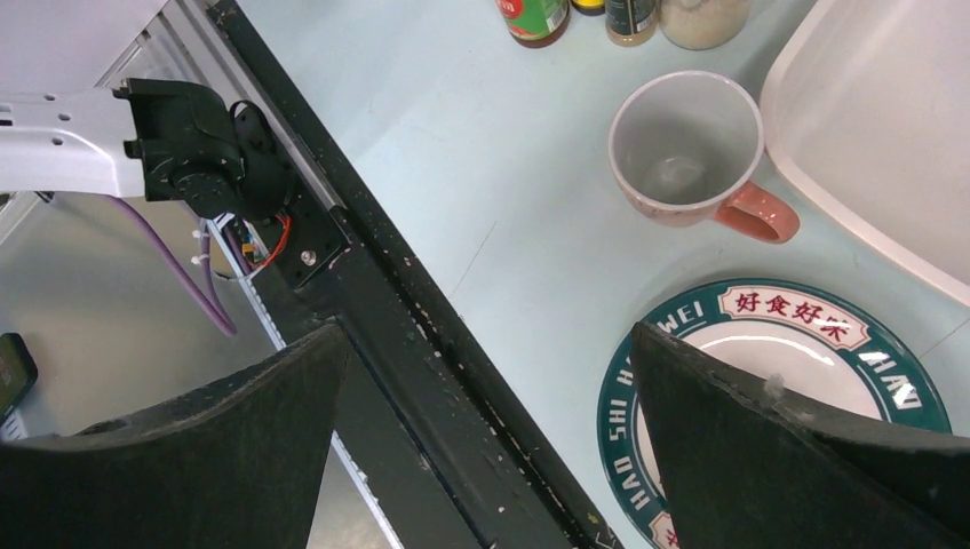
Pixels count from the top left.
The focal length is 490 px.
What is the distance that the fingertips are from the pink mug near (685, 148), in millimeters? around 258 mm
